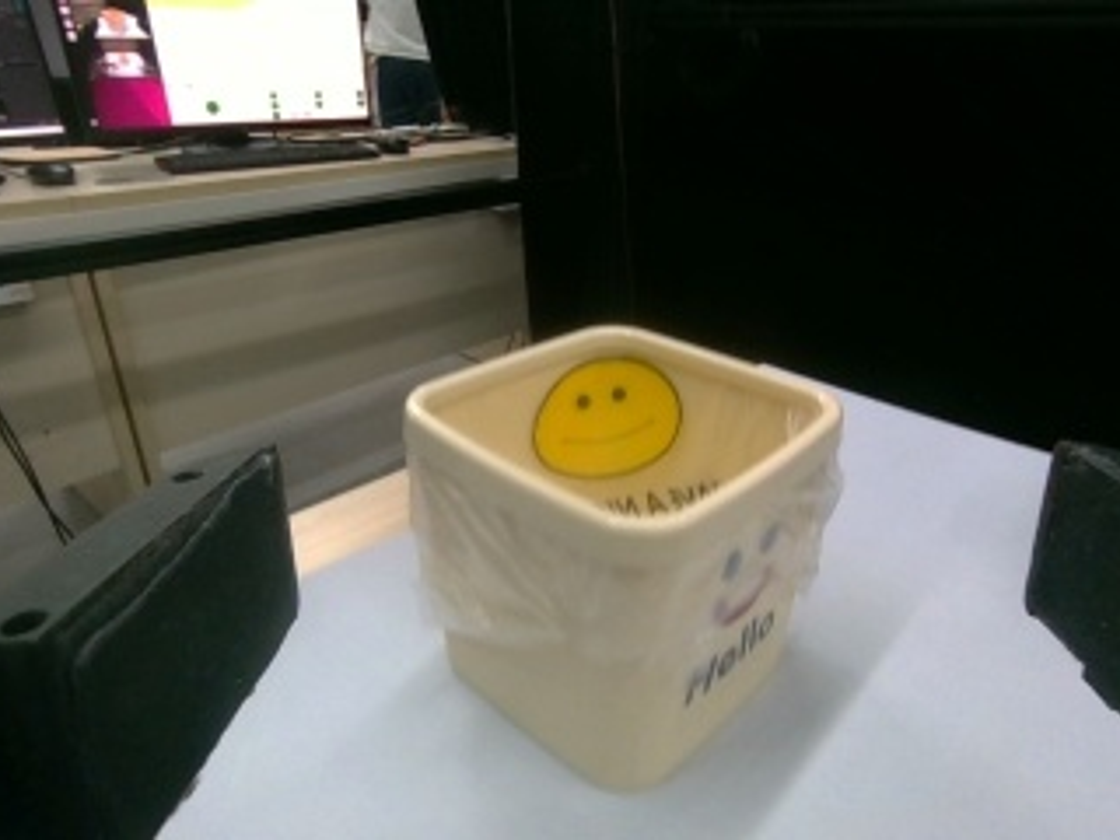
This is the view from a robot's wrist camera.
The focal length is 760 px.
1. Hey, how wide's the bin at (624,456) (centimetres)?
Best guess: 19.1 cm.
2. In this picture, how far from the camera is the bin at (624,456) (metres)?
It's about 0.434 m away.
